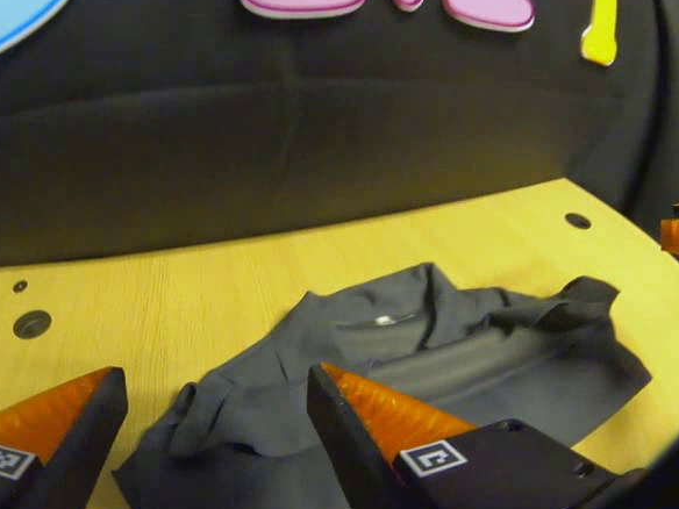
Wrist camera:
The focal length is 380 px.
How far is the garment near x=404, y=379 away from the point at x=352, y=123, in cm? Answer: About 29.9 cm.
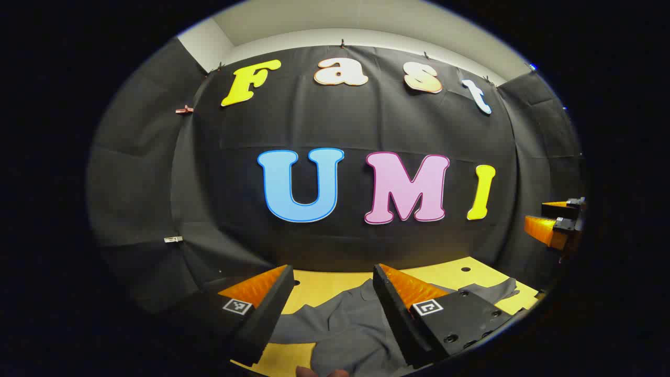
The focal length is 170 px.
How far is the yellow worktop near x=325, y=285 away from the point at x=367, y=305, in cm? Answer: About 22.1 cm.
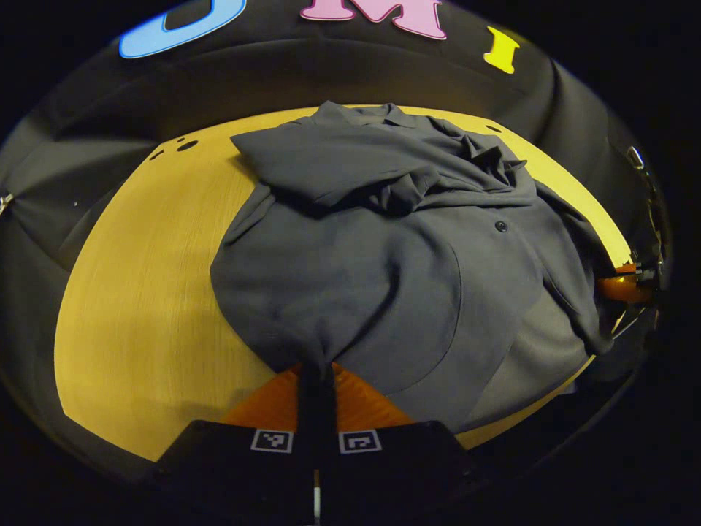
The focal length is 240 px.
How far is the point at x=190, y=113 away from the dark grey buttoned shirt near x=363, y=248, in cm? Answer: About 59.9 cm.
